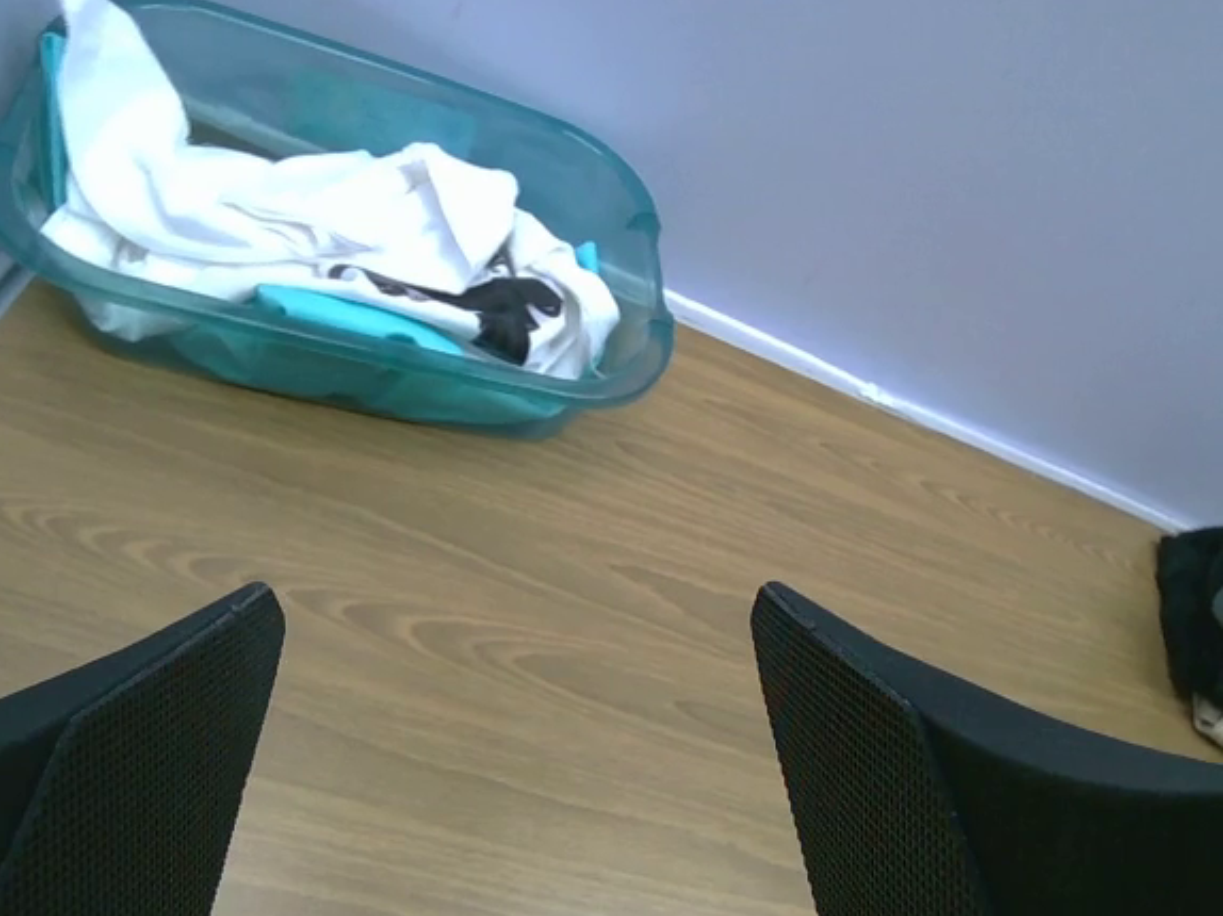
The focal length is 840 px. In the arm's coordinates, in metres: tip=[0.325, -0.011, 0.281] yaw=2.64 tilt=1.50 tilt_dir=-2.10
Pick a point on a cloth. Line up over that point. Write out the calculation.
Cloth: at (416, 233)
Spot straight below the gripper: (304, 881)
Gap right in the image ≈ -0.002 m
Gap up in the image ≈ 0.326 m
Image right, in the arm's axes = (cos(yaw), sin(yaw)) = (cos(2.64), sin(2.64)) = (-0.877, 0.481)
Image up, in the arm's axes = (-sin(yaw), cos(yaw)) = (-0.481, -0.877)
Move = gap right * image right + gap up * image up = -0.002 * (-0.877, 0.481) + 0.326 * (-0.481, -0.877) = (-0.155, -0.287) m
New position = tip + move = (0.325, -0.011) + (-0.155, -0.287) = (0.170, -0.298) m
Length of the move = sqrt((-0.155)^2 + (-0.287)^2) = 0.326 m
Already lined up (within 0.02 m)? 0.326 >= 0.02, so no
